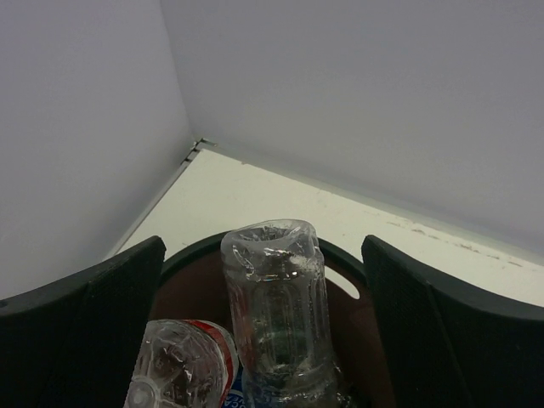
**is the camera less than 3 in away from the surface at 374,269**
nope

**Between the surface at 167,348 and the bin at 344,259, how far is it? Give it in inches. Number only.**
5.6

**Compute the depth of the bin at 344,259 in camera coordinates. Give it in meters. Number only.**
0.247

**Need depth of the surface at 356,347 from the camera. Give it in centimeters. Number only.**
27.3

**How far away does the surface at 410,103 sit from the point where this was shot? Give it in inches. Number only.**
17.1

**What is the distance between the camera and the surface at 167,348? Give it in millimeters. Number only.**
149

